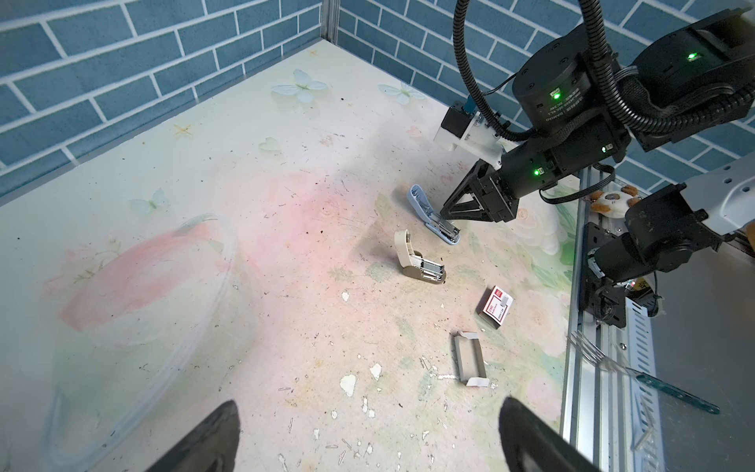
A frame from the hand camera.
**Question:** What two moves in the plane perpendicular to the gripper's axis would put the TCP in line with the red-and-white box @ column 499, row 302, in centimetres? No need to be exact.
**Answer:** Shift 19 cm right and 14 cm down.

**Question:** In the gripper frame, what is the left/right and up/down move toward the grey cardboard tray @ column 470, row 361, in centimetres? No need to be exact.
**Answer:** You'd move 13 cm right and 17 cm down.

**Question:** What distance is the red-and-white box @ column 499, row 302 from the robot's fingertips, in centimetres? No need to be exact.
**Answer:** Distance is 34 cm.

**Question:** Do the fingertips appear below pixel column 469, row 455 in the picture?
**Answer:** No.

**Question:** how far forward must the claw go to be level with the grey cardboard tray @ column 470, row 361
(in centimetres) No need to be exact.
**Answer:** Approximately 18 cm.

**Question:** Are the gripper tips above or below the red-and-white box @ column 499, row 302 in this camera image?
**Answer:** The gripper tips appear below the red-and-white box @ column 499, row 302 in the camera image.

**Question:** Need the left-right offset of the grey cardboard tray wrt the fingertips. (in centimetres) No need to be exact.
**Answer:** Roughly 13 cm right for the grey cardboard tray.

